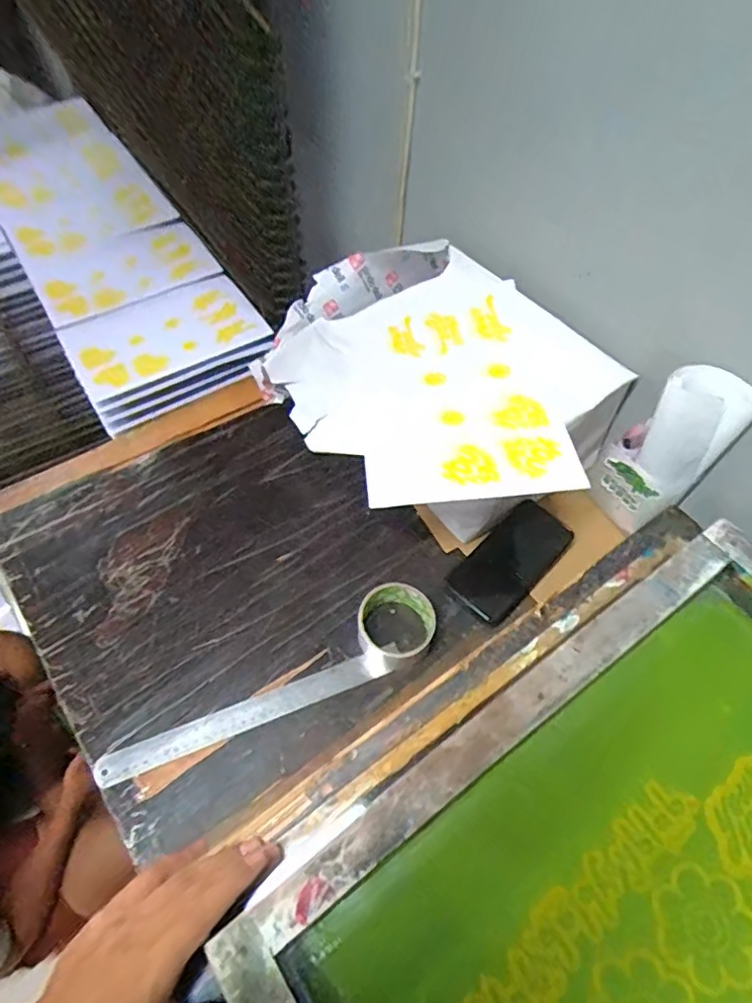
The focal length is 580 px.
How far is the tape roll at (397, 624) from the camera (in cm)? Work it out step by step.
Edges: (390, 582), (390, 673)
True size parallel to the image plane ≈ 10.0 cm
Size in the image = 673 - 582 = 91 px
Distance = focal length · true size / size in the image = 580 · 10.0 / 91 = 63.7 cm
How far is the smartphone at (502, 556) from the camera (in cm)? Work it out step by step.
Edges: (555, 517), (466, 607)
True size parallel to the image plane ≈ 15.2 cm
Size in the image = √((555 - 466)² + (607 - 517)²) = 127 px
Distance = focal length · true size / size in the image = 580 · 15.2 / 127 = 69.4 cm
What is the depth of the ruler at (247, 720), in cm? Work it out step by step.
Edges: (93, 776), (369, 667)
True size parallel to the image plane ≈ 31.0 cm
Size in the image = √((369 - 93)² + (776 - 667)²) = 297 px
Distance = focal length · true size / size in the image = 580 · 31.0 / 297 = 60.5 cm
